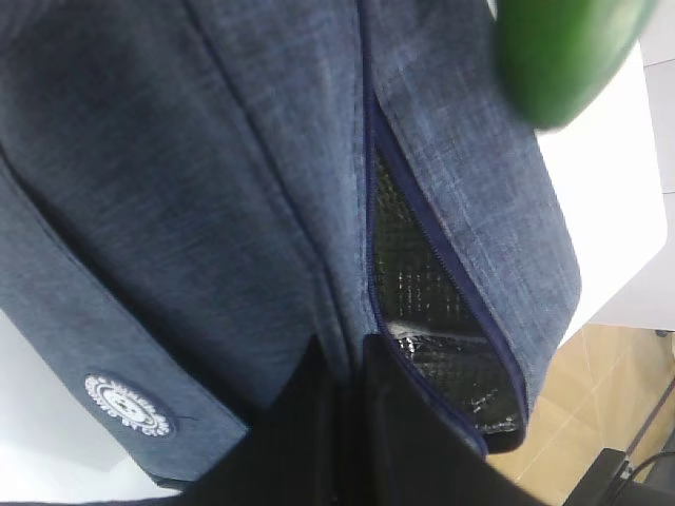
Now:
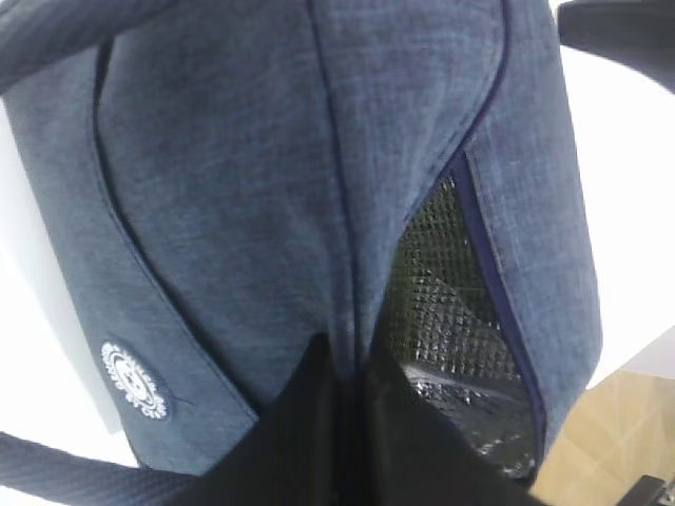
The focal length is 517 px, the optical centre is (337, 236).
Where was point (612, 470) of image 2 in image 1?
[586, 420]
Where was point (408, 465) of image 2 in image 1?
on the gripper
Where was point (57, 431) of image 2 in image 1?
out of view
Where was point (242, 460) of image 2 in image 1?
on the gripper
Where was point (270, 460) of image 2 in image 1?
on the gripper
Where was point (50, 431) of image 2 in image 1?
out of view
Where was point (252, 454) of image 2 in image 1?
on the gripper
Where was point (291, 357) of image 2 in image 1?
moved
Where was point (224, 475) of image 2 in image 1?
on the gripper
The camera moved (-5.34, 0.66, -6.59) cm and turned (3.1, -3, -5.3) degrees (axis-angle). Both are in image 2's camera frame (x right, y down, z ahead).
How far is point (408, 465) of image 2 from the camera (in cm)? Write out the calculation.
In image 1: it moves with the camera, so can't triangulate
Depth ≈ 7.0 cm
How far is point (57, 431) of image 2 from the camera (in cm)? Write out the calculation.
In image 1: out of view, so can't triangulate
Depth ≈ 24.4 cm
